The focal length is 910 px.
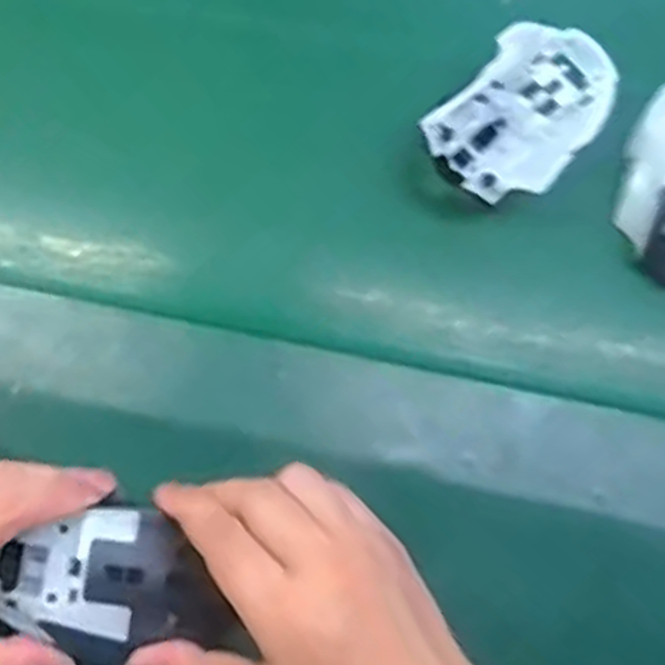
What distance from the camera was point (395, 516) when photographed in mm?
452

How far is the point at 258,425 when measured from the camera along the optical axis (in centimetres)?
45.3

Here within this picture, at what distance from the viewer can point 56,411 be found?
0.441 metres

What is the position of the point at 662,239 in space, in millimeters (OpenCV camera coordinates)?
(163, -50, 482)

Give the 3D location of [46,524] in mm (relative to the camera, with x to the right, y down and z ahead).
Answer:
(-127, 83, 403)

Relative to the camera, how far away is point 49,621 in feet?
1.317

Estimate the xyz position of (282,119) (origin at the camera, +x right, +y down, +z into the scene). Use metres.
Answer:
(-0.050, -0.210, 0.875)

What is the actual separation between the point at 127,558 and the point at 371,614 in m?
0.105

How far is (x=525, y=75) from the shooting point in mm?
497

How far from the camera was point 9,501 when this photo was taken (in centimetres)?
37.8

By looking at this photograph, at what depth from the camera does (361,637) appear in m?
0.378

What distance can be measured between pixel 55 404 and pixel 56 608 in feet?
0.308

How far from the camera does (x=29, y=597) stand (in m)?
0.406

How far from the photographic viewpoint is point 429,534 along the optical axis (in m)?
0.452
